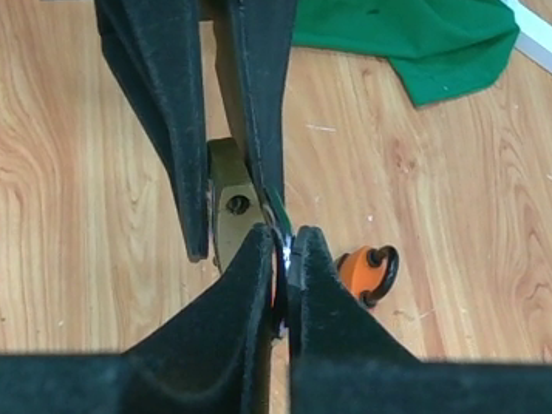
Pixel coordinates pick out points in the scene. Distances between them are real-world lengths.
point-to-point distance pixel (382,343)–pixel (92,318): 0.309 meters
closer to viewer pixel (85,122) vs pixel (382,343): pixel (382,343)
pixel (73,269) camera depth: 0.373 meters
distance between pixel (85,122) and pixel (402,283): 0.226 meters
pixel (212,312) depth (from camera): 0.094 meters
